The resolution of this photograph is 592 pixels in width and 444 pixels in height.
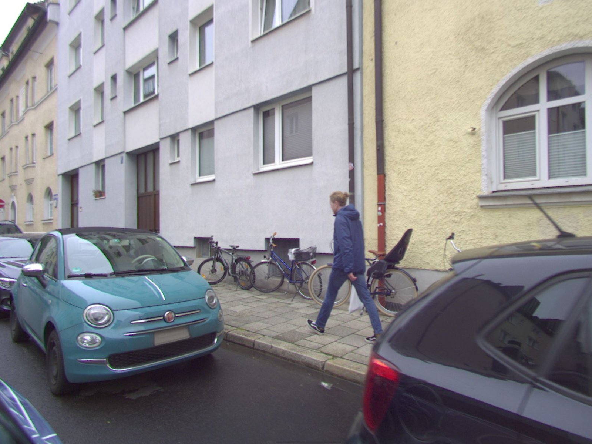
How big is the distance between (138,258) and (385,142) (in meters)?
3.93

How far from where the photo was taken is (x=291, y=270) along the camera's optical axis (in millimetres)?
6871

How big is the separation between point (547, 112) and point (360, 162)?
2634 mm

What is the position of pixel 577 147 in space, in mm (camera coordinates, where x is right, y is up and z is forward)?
(3404, 877, 4312)

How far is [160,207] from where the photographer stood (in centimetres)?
1181

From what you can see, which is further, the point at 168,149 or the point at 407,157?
the point at 168,149

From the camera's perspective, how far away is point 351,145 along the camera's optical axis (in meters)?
6.23

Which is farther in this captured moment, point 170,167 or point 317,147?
point 170,167

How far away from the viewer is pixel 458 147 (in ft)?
16.4

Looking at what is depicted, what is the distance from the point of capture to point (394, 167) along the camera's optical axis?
18.7 feet

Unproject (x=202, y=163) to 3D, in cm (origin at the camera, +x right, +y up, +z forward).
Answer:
(-245, 150, 984)

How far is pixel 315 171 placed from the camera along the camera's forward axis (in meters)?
6.73

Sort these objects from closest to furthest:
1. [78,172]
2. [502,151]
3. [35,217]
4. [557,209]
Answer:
[557,209] < [502,151] < [78,172] < [35,217]

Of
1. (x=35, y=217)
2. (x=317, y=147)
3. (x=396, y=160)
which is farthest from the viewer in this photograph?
(x=35, y=217)

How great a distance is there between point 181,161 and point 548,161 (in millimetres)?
8427

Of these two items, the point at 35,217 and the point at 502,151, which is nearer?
the point at 502,151

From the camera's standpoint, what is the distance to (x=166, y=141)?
421 inches

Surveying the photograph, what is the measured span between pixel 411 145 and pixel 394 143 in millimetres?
293

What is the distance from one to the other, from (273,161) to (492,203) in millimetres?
4533

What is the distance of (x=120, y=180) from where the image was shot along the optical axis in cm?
1287

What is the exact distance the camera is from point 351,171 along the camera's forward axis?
6.20 metres

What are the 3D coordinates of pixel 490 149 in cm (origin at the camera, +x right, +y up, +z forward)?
(258, 93, 478)

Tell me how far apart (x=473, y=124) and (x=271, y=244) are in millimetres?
4054
